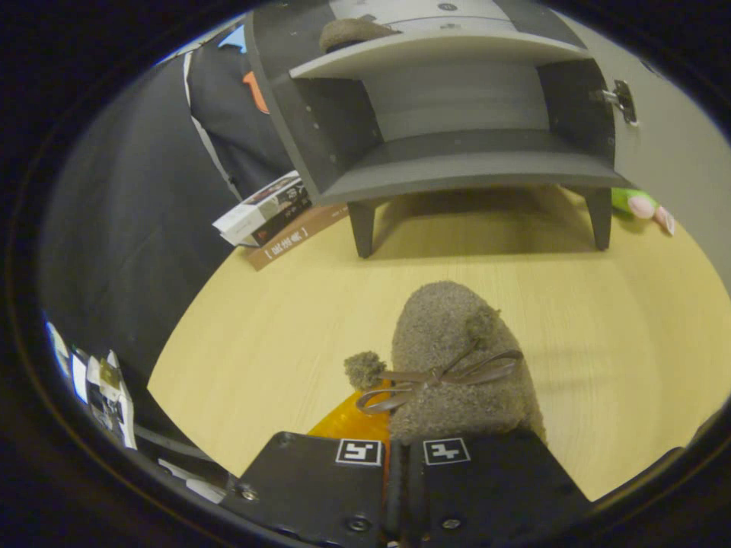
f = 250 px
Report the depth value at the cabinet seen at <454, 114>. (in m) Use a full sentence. The cabinet seen at <454, 114> sits 0.364 meters from the camera.
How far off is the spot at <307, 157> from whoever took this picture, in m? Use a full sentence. The estimated depth of the spot at <307, 157> from the camera is 0.254 meters.
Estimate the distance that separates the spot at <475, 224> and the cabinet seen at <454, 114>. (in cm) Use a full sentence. As the crow flies, the spot at <475, 224> to the cabinet seen at <454, 114> is 26.4 centimeters.
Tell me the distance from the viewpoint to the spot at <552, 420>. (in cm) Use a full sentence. The spot at <552, 420> is at a depth of 11.9 centimeters.
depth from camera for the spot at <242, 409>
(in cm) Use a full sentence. Measured from the camera, the spot at <242, 409> is 22.4 centimeters away.
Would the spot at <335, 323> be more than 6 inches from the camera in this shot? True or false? true
